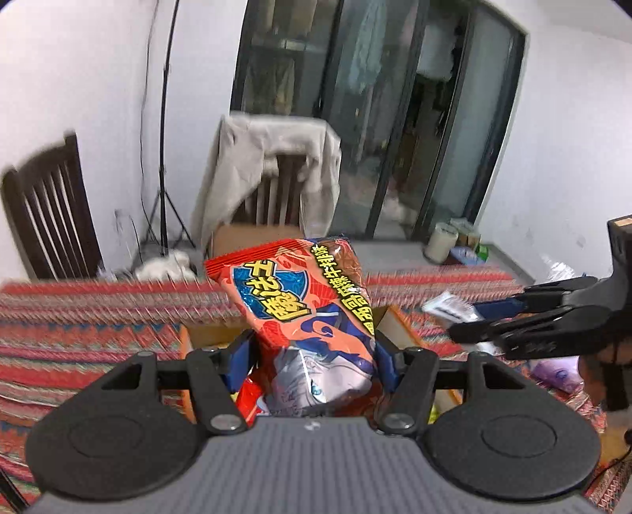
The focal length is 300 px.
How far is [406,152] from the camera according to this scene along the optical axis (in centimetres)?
328.9

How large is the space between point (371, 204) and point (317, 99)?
932 mm

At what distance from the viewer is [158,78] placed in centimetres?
109.2

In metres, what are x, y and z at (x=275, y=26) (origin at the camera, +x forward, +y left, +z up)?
(1.513, 0.261, 1.614)

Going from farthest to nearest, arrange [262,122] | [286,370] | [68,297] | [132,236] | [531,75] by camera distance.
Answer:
[531,75] → [132,236] → [262,122] → [68,297] → [286,370]

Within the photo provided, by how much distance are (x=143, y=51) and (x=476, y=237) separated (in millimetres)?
2552

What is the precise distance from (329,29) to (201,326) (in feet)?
6.617

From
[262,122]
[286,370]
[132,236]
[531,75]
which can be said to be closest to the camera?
[286,370]

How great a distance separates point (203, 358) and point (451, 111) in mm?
2412

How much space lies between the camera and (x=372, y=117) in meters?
2.204

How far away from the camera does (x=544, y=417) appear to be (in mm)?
48

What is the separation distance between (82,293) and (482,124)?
8.976ft

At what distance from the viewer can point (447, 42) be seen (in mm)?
2018

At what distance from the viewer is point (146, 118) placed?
117.5 cm

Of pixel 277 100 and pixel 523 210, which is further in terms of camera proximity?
pixel 523 210

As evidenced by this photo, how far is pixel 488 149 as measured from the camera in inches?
83.97

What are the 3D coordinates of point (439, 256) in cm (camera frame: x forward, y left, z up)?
(218.1, -98.8, 5.7)

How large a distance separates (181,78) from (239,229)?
2.987 feet

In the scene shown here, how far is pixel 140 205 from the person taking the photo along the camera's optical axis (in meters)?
1.417

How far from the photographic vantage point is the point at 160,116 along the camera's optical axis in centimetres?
121.7

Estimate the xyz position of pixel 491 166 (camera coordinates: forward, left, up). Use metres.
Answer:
(2.216, -1.607, 0.884)

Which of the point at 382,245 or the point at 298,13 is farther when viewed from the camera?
the point at 382,245
